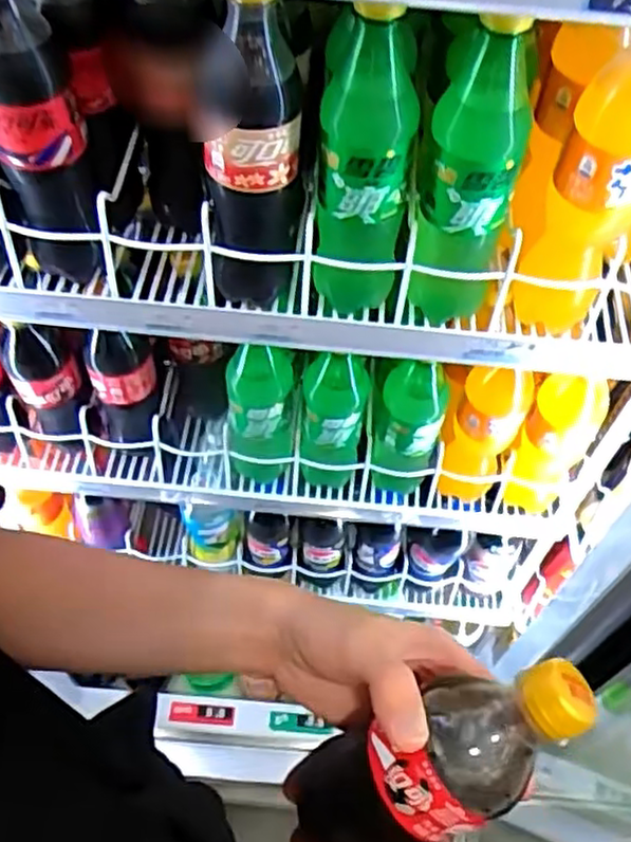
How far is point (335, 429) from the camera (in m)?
0.71
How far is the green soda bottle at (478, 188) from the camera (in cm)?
51.3
